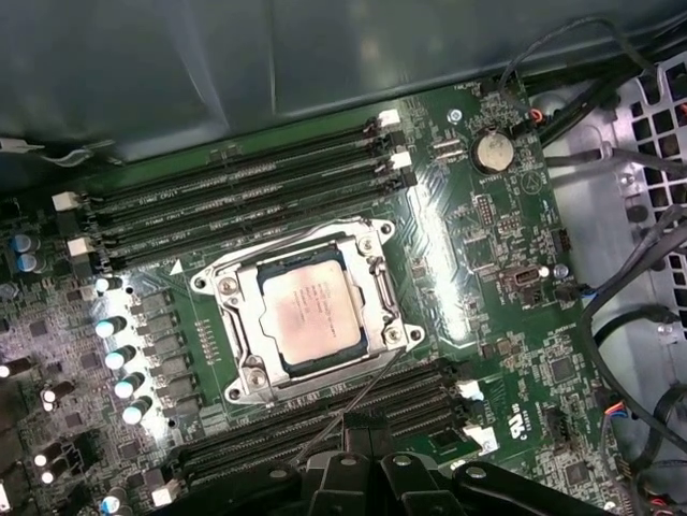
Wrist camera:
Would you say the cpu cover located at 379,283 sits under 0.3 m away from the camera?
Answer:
Yes
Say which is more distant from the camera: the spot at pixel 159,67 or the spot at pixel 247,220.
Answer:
The spot at pixel 247,220
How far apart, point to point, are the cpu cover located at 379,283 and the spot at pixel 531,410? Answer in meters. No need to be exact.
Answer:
0.11 m
